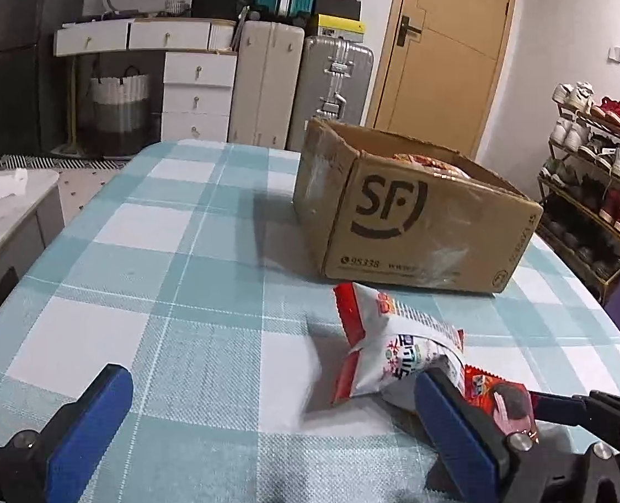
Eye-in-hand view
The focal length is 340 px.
[request] Distance from the table at (194,266) to the open cardboard box at (415,211)?
a) 5.6 centimetres
b) 9.8 centimetres
c) 17.2 centimetres
[reply] c) 17.2 centimetres
[request] In terms of distance from the camera, does the spot at pixel (354,105) exceed the open cardboard box at (415,211)?
a) No
b) Yes
[reply] b) Yes
[request] Distance from the spot at pixel (354,105) to the spot at pixel (53,25)?
a) 351.7 centimetres
b) 172.3 centimetres
c) 84.5 centimetres
d) 717.6 centimetres
[reply] b) 172.3 centimetres
[request] What's the camera's distance to the table at (194,266)?
a) 16.6 centimetres
b) 25.1 centimetres
c) 10.9 centimetres
[reply] b) 25.1 centimetres
